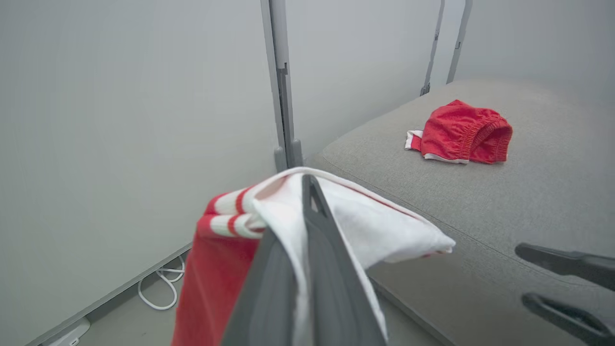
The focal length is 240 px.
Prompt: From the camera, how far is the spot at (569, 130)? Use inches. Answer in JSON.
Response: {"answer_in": 21.2}

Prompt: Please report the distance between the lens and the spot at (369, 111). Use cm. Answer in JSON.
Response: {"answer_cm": 110.9}

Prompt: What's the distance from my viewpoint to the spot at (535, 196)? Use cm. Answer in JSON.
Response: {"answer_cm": 36.0}

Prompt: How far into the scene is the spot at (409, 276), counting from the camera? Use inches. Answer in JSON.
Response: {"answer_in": 16.5}

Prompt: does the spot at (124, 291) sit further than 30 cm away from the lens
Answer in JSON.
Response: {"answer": true}

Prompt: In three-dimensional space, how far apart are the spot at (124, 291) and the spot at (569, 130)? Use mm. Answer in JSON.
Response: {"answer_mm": 1239}

